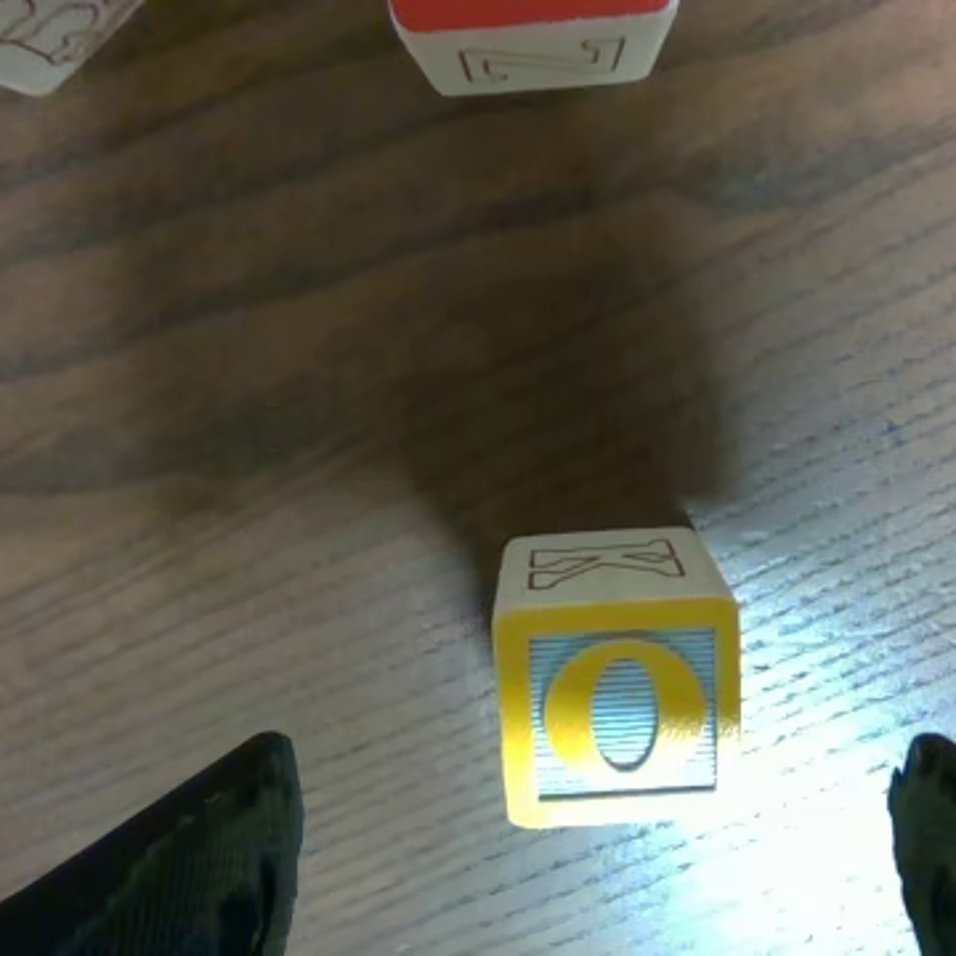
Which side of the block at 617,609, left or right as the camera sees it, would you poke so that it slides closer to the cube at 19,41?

right

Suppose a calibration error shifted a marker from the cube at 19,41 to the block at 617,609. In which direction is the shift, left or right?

right

